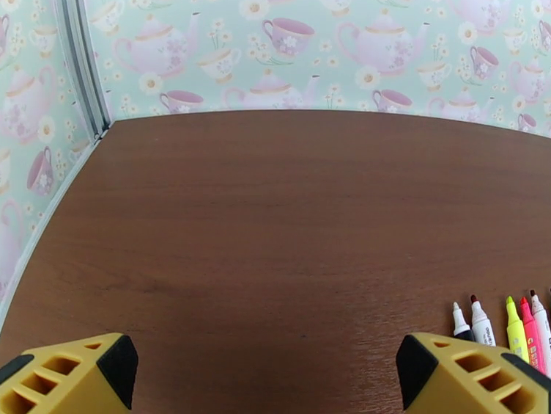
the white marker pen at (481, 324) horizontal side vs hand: right
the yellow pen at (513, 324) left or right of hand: right
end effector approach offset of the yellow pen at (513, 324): 0.04m
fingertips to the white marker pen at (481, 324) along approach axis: 0.05m
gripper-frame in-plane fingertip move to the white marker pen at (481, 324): 0.15m right / 0.07m down
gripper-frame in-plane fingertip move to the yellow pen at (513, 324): 0.18m right / 0.07m down
